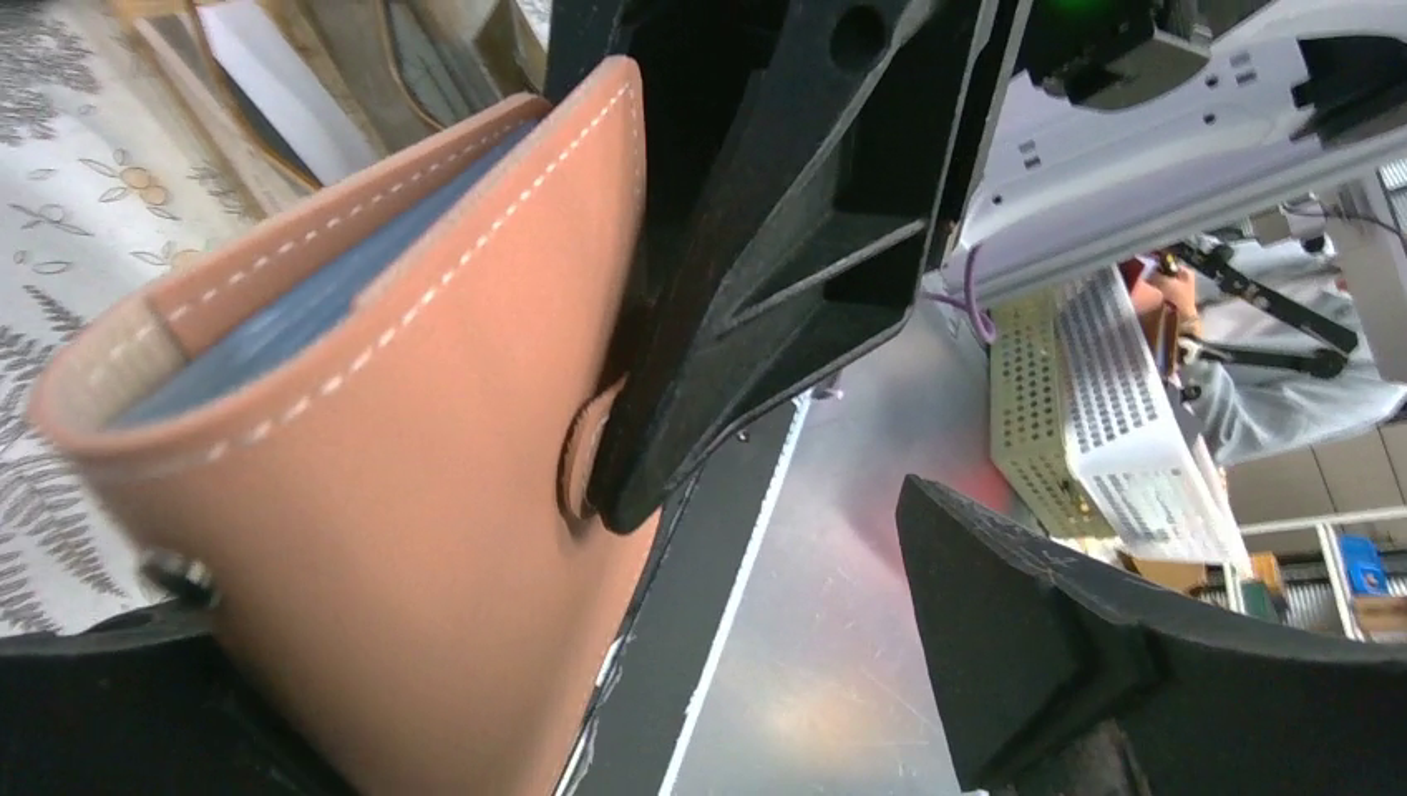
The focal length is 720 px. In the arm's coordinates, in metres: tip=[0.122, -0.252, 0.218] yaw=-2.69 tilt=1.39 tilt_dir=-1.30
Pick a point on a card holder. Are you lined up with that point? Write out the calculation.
Card holder: pixel (324, 410)
Where the gripper would land if it went straight down: (330, 607)
Gap right in the image ≈ -0.086 m
Gap up in the image ≈ -0.024 m, ignoring height (the point only appears above the landing spot because of the viewpoint)
Image right, in the arm's axes = (cos(yaw), sin(yaw)) = (cos(-2.69), sin(-2.69)) = (-0.900, -0.436)
Image up, in the arm's axes = (-sin(yaw), cos(yaw)) = (0.436, -0.900)
Move = gap right · image right + gap up · image up = -0.086 · (-0.900, -0.436) + (-0.024) · (0.436, -0.900) = (0.067, 0.059) m
Goal = tip + move = (0.122, -0.252) + (0.067, 0.059) = (0.189, -0.193) m
Length of the move = √(0.067² + 0.059²) = 0.089 m
Lined up (within 0.02 m)? 0.089 ≥ 0.02, so no
